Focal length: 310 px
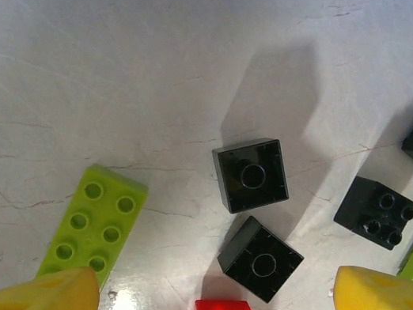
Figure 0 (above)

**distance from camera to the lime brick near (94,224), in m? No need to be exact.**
0.15

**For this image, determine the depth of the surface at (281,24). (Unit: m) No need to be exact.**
0.17

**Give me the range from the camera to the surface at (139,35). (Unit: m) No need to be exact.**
0.16

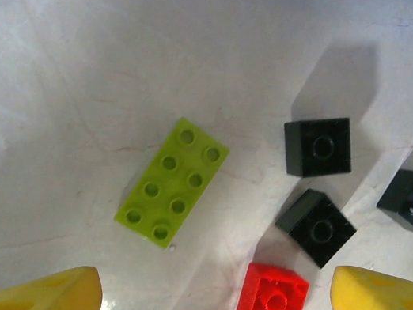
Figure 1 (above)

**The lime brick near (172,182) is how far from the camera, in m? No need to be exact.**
0.16

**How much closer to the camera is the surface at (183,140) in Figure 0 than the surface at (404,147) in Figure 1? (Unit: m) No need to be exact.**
0.04

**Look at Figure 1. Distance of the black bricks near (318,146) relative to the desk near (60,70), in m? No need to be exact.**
0.15

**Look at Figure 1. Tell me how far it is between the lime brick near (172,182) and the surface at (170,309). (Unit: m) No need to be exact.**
0.08

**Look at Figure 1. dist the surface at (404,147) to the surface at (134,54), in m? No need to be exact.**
0.18

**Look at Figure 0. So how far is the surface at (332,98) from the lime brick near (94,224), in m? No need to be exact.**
0.15

